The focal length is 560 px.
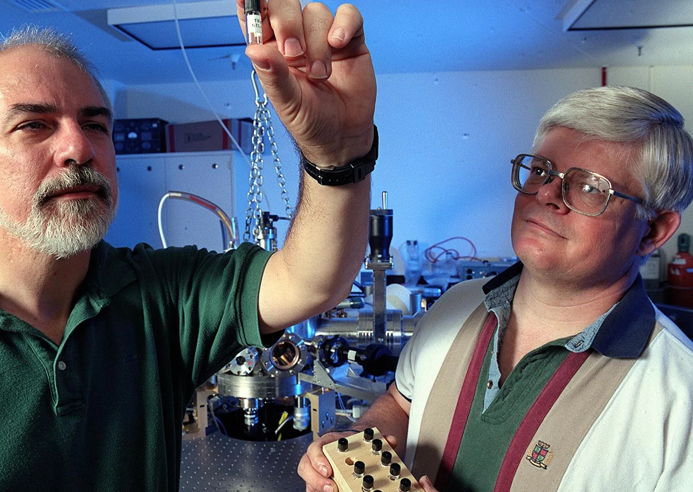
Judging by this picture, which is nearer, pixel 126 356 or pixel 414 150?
pixel 126 356

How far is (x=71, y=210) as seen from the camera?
2.75ft

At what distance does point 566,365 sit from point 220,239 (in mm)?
3232

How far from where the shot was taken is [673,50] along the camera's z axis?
354 cm

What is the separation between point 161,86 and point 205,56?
3.80ft

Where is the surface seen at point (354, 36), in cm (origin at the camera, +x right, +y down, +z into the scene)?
(1, -26, 70)

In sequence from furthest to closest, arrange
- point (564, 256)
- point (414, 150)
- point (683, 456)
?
point (414, 150) > point (564, 256) > point (683, 456)

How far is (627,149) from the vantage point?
3.19 ft

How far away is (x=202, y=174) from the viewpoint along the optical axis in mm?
3936

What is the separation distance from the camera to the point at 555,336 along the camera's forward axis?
0.98 metres

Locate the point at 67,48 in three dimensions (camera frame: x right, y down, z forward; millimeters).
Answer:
(-478, -338, 938)

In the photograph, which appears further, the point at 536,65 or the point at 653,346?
the point at 536,65

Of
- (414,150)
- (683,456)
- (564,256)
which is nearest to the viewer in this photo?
(683,456)

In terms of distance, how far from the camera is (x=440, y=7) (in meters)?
2.89

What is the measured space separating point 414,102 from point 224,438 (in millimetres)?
2813

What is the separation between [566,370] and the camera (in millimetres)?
907

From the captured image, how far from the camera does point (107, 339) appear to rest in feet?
2.93

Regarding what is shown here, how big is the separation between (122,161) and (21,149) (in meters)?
3.40

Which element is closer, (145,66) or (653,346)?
(653,346)

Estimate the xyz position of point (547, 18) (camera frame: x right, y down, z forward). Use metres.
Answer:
(1.09, -1.23, 3.10)

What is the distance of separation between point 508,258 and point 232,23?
89.3 inches

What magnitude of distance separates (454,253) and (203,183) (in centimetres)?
185

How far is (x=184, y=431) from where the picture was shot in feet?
5.20
